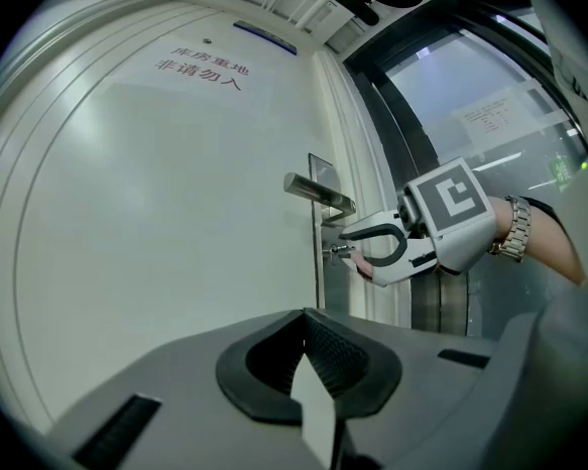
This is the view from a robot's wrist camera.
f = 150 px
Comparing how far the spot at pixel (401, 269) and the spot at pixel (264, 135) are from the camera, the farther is the spot at pixel (264, 135).
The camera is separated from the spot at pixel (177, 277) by 14 centimetres.
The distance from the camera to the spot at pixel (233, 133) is 21 centimetres.
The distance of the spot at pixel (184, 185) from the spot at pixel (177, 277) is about 11 centimetres.
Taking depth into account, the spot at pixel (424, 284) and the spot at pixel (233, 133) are 63 centimetres apart.
